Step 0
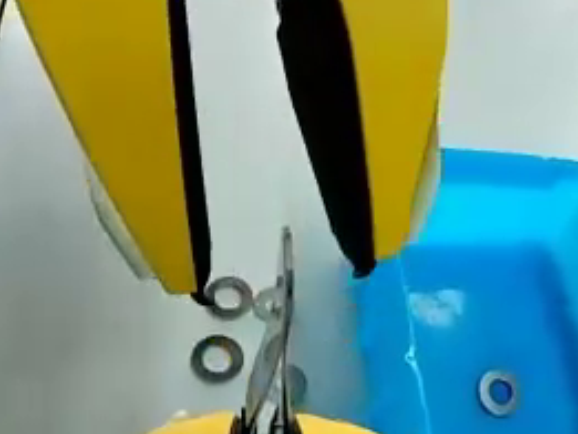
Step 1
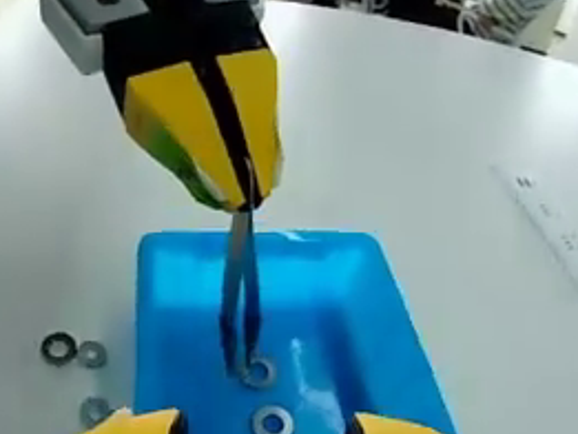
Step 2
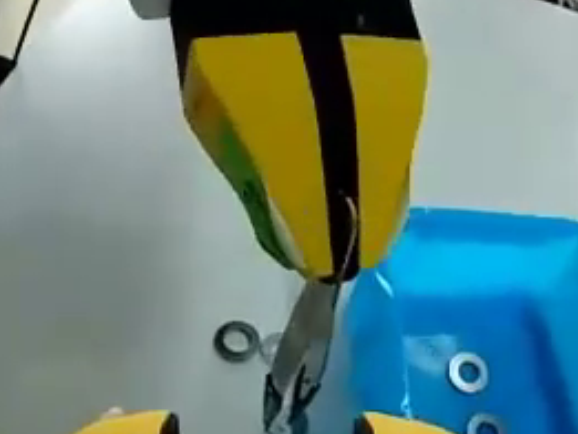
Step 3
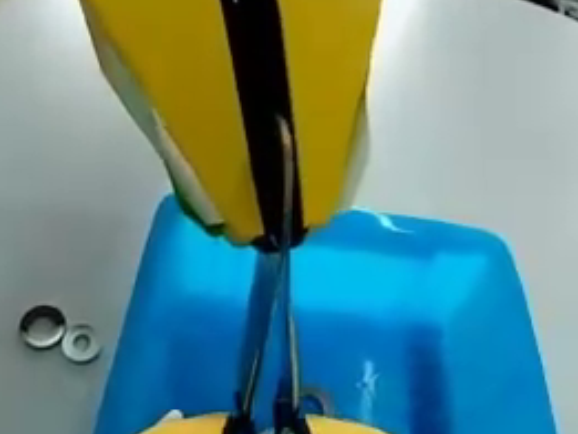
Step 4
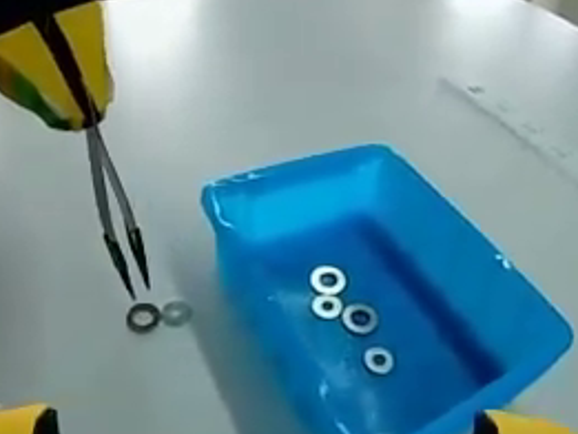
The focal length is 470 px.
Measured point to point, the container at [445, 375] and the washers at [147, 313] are 16.1 cm apart.
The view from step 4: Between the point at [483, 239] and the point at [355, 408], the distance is 10.5 cm.
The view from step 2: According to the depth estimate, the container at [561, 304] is 20.4 cm from the camera.
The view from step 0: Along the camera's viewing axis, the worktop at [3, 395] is 14.3 cm out.
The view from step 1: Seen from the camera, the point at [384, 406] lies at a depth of 21.2 cm.
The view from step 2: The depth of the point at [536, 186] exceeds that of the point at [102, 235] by 7.4 cm.
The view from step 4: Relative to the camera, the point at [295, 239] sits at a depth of 28.6 cm.
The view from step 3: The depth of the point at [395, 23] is 42.8 cm.
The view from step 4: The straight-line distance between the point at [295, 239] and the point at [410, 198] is 7.4 cm.
